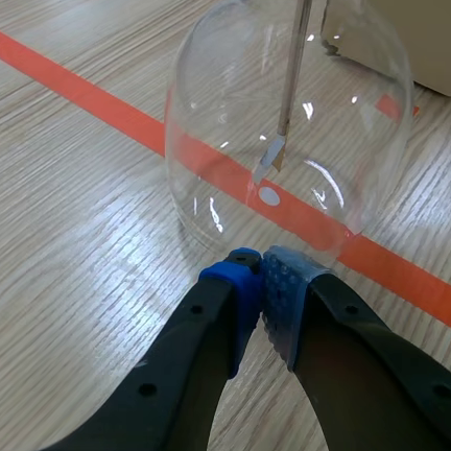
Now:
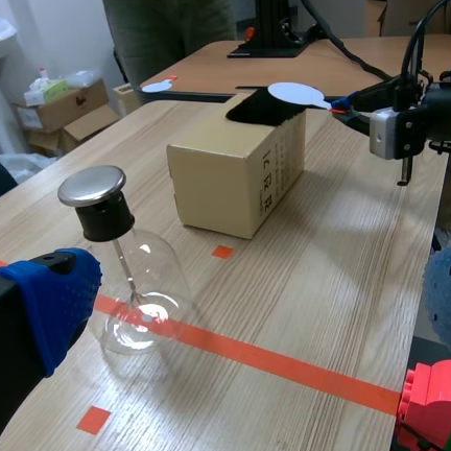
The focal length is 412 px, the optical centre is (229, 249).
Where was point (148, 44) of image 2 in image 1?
out of view
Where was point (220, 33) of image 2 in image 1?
out of view
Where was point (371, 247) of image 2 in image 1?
out of view
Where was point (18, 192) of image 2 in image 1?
out of view
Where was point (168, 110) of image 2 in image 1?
out of view
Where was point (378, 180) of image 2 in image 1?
out of view
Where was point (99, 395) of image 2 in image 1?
hidden
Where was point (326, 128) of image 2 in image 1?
out of view
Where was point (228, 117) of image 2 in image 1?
out of view
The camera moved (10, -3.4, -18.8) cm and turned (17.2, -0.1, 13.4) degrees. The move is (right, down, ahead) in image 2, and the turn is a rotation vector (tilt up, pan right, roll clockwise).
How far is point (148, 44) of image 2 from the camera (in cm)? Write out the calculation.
Match in image 1: out of view, so can't triangulate
Estimated depth: about 123.6 cm
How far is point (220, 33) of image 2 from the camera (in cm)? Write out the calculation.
Match in image 1: out of view, so can't triangulate
Estimated depth: about 127.2 cm
